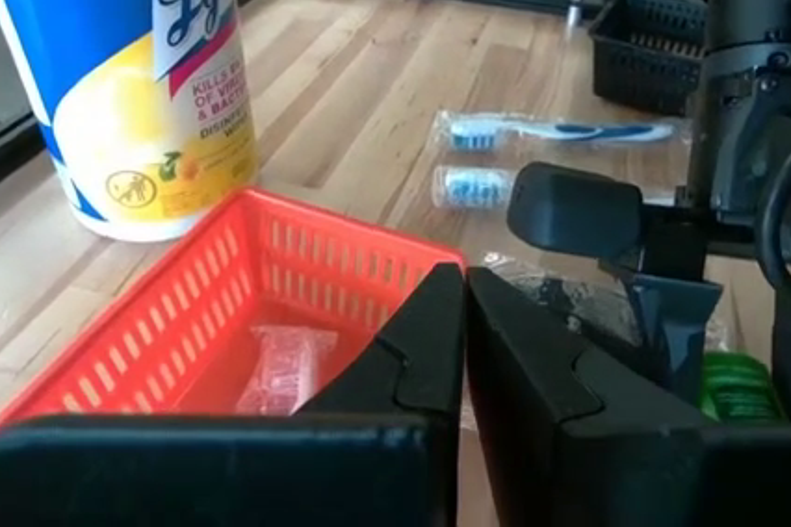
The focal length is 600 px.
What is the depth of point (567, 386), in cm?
6.4
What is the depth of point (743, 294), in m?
0.308
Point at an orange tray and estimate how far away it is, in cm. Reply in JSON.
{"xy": [281, 264], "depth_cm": 27.9}
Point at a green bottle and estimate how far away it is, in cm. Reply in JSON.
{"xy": [739, 399], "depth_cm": 22.7}
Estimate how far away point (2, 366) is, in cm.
26.0
